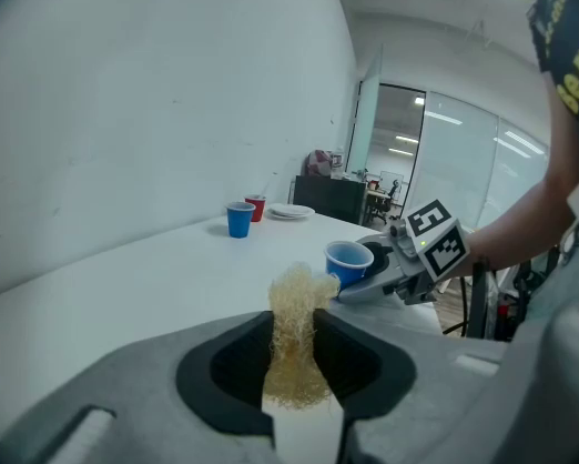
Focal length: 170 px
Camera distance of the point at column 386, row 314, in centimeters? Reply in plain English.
Along the camera's viewing axis, the point at column 386, row 314 is 22.9 centimeters out.
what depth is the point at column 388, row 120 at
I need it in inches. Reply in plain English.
The camera sees the point at column 388, row 120 at a depth of 89.6 inches.
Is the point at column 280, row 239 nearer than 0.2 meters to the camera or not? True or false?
false
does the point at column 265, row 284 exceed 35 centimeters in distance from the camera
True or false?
false
